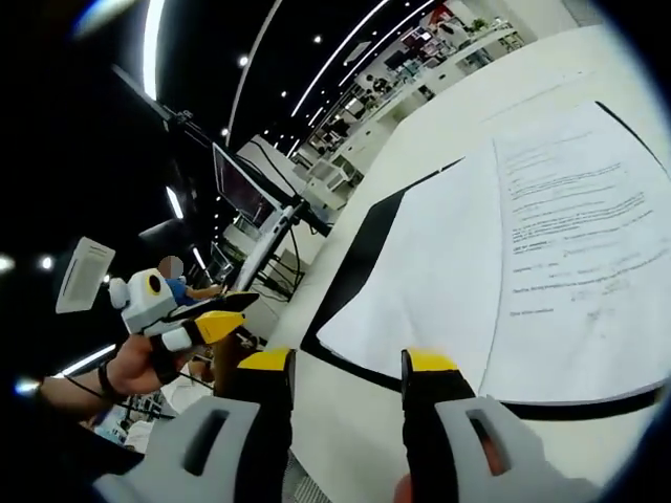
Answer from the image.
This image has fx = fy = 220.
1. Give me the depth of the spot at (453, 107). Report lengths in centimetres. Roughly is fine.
Approximately 46 centimetres.
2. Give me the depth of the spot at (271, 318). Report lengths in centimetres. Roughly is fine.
Looks like 166 centimetres.
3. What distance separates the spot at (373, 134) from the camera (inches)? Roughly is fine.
It's 90 inches away.
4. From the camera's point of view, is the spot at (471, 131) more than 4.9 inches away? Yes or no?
yes
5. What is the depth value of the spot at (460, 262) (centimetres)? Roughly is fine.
The camera is 18 centimetres from the spot at (460, 262).
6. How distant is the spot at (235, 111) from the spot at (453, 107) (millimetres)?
3766 millimetres
